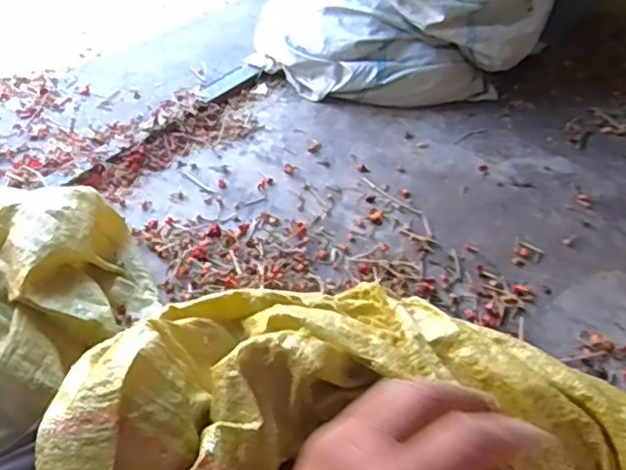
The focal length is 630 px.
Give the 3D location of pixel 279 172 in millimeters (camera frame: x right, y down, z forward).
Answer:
(-80, -143, 1444)

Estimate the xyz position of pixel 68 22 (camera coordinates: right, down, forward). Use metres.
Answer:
(-0.783, -0.683, 1.899)

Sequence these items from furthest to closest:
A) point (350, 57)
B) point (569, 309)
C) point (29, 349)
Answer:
point (350, 57) > point (569, 309) > point (29, 349)

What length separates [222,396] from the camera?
1.666 feet

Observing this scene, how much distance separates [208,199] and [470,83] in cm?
77.2

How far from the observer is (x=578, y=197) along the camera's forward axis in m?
1.490

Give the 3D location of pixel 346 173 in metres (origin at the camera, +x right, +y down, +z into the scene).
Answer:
(0.072, -0.142, 1.475)

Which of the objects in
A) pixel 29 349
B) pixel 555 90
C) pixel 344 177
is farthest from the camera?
pixel 555 90

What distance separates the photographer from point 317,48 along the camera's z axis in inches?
63.74

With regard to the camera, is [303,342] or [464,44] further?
[464,44]

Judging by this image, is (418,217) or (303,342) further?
(418,217)

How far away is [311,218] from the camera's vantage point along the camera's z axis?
135.5cm

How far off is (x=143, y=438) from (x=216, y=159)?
1.050 metres

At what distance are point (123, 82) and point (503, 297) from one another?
108.6 centimetres

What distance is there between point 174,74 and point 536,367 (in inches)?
53.58

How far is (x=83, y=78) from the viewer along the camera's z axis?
164.8cm

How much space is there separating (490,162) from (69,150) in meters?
0.995

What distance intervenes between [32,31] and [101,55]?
0.930 ft

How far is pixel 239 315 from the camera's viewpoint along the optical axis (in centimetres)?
66.3

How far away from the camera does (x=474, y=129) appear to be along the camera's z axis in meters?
1.653

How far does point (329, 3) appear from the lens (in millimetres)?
1588

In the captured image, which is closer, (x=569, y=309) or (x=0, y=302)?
(x=0, y=302)

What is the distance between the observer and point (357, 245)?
131.6 cm
